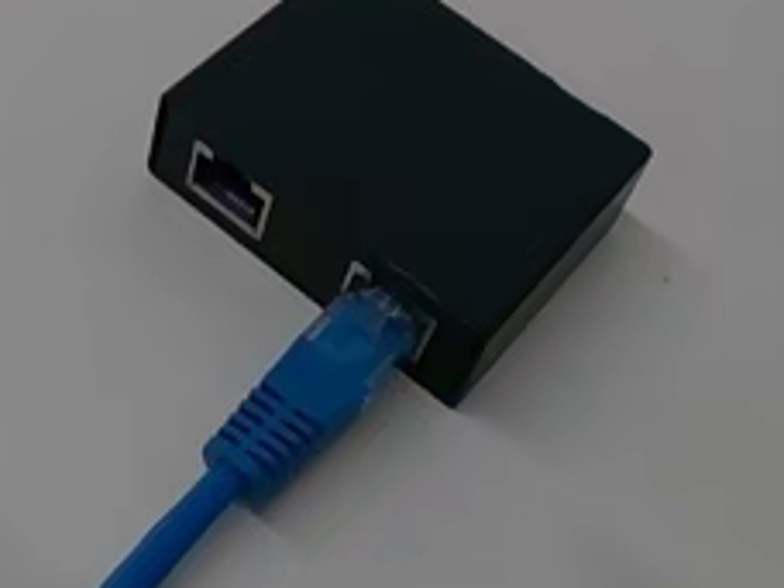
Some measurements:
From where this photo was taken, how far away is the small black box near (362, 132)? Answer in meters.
about 0.185 m

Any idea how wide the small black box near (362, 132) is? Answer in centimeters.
about 5.6 cm

